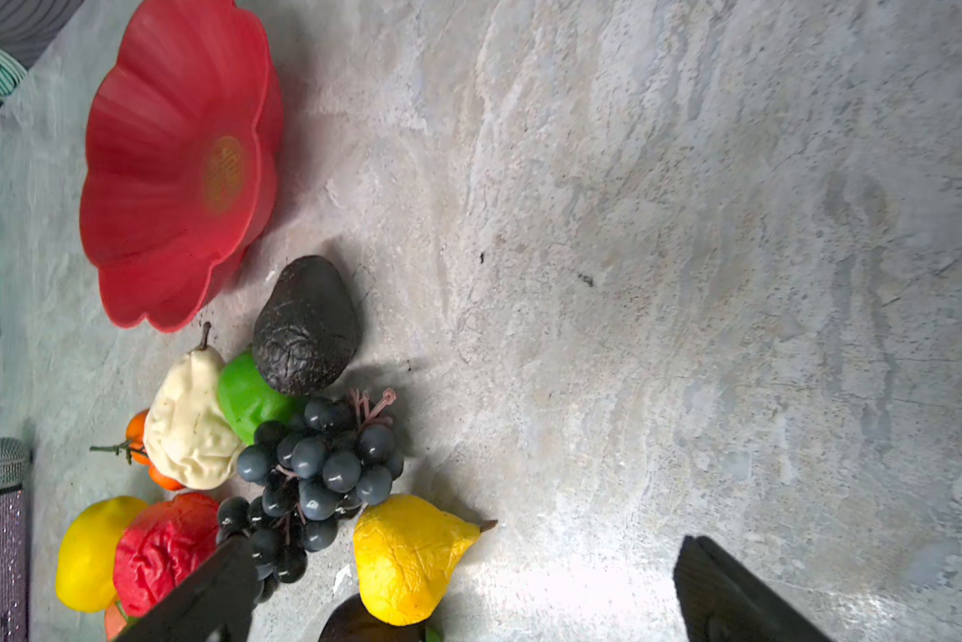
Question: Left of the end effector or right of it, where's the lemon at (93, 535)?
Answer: Left

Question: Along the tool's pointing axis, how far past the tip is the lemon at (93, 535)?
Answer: About 16.7 centimetres

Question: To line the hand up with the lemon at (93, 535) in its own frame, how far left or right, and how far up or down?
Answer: 28.4 centimetres to the left and 20.5 centimetres down

